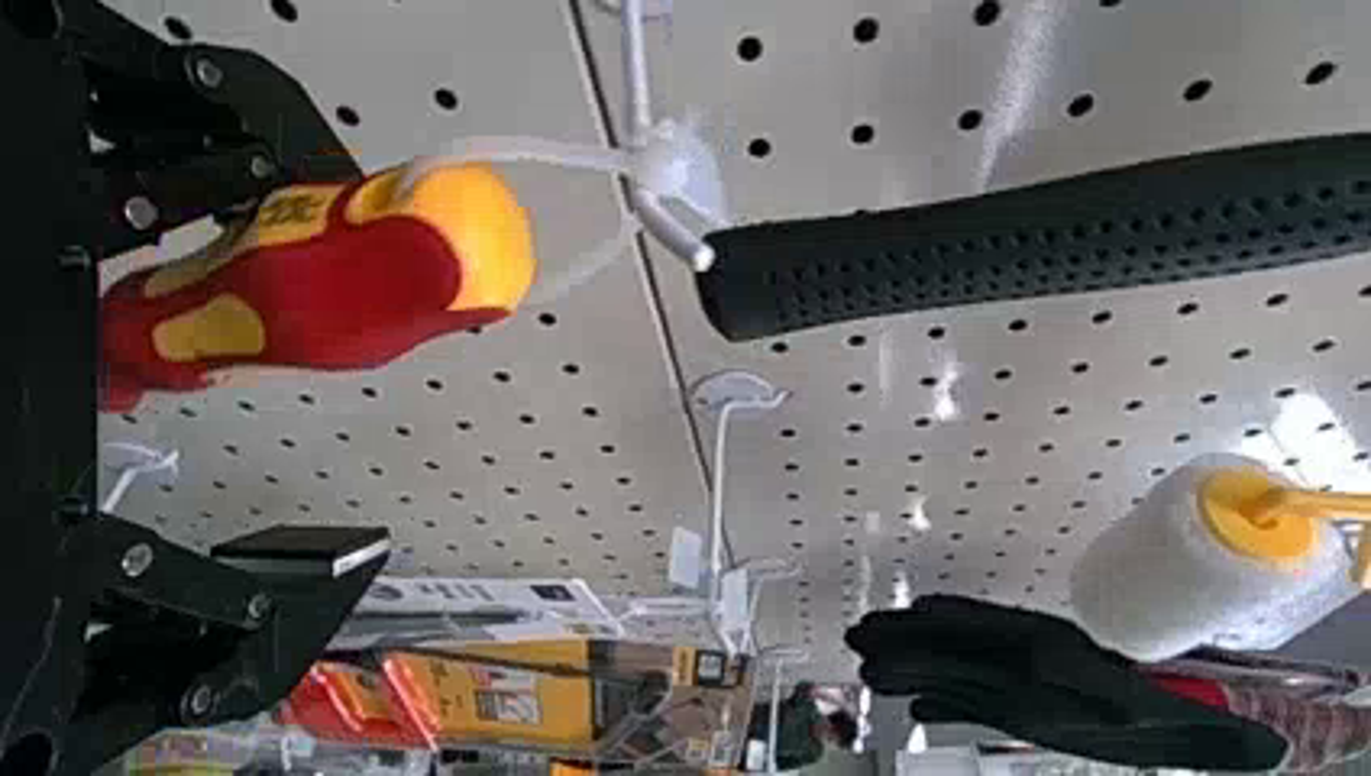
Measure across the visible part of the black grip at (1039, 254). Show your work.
Real size ≈ 2.1 cm
Endpoints: (1029, 185), (1046, 297)
Apparent size = √((1046 − 1029)² + (297 − 185)²) = 113 px
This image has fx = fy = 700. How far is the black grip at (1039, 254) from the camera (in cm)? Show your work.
Depth = focal length × real size ÷ apparent size = 700 × 2.1 ÷ 113 = 13.0 cm
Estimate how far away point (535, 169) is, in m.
0.207
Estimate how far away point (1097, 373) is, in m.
0.279
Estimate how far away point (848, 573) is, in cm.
43.7
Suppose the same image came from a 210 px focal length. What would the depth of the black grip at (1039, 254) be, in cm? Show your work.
Depth = focal length × real size ÷ apparent size = 210 × 2.1 ÷ 113 = 3.9 cm
